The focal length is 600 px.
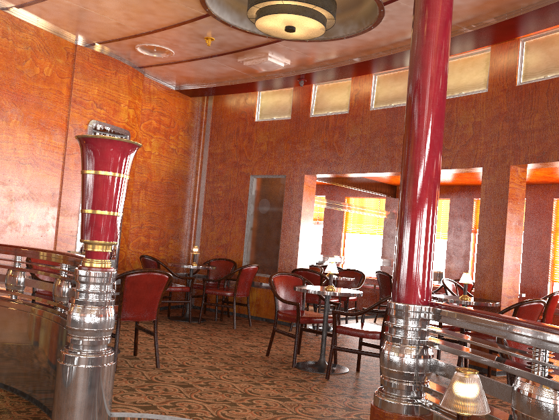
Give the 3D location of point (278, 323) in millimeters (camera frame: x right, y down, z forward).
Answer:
(-8, 1548, 8104)

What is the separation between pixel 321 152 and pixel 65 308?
418 centimetres

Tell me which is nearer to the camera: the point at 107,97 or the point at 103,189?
the point at 103,189

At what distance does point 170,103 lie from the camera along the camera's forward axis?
334 inches

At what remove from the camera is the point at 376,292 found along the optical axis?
32.3 feet

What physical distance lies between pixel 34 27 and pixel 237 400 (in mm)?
4531

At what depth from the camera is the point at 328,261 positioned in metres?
8.04

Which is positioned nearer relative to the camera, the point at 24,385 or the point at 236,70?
the point at 24,385

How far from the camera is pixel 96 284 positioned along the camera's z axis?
3.46 m

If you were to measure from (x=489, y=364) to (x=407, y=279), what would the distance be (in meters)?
0.61

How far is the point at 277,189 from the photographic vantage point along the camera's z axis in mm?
8409

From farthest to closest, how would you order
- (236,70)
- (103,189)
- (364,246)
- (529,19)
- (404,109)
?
1. (364,246)
2. (236,70)
3. (404,109)
4. (529,19)
5. (103,189)

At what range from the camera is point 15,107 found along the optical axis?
615 cm

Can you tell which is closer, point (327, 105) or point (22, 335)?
point (22, 335)

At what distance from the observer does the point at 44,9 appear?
19.6 feet

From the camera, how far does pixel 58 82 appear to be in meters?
6.64

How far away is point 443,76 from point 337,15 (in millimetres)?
3144

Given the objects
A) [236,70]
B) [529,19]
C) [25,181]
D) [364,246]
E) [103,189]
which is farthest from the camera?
[364,246]

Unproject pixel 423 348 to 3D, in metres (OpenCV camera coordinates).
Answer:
(0.72, 0.69, 2.96)

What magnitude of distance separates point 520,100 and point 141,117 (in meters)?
4.71

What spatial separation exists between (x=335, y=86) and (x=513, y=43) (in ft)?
8.36

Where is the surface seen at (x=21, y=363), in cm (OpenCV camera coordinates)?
(-224, 133, 519)

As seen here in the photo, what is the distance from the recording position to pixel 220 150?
905cm
